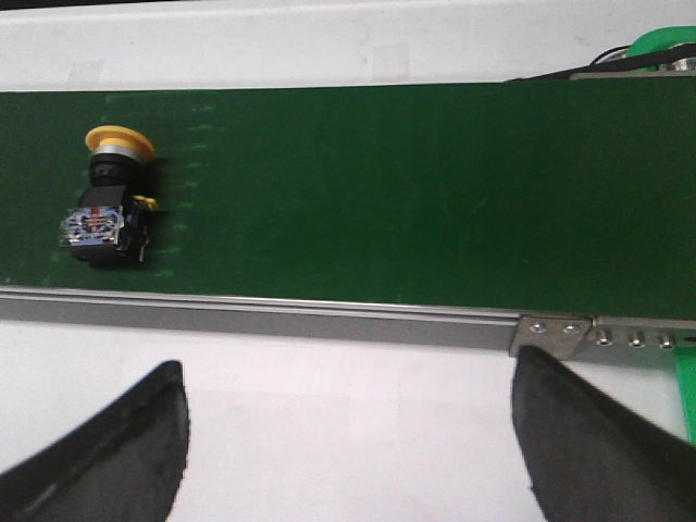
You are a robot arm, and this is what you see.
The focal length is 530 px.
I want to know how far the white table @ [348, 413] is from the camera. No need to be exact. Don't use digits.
thirty-two centimetres
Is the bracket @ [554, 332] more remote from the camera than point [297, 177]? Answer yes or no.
no
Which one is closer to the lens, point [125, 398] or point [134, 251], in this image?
point [125, 398]
